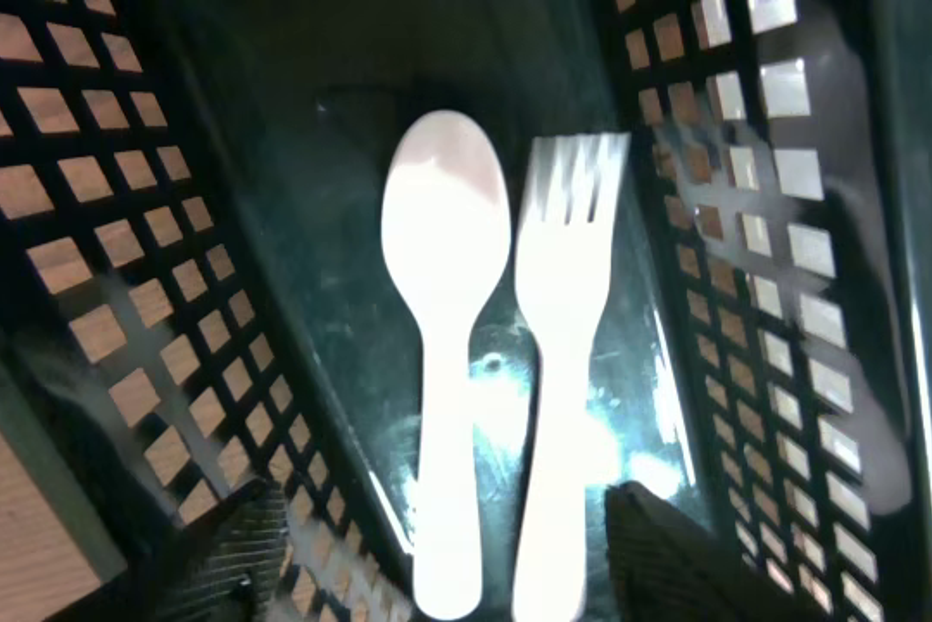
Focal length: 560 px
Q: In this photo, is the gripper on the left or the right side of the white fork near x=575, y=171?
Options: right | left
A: left
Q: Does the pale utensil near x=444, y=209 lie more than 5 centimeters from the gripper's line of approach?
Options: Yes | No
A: No
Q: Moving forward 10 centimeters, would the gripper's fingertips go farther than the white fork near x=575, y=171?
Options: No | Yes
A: Yes
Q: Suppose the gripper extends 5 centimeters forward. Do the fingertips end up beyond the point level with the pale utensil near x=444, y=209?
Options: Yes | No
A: No
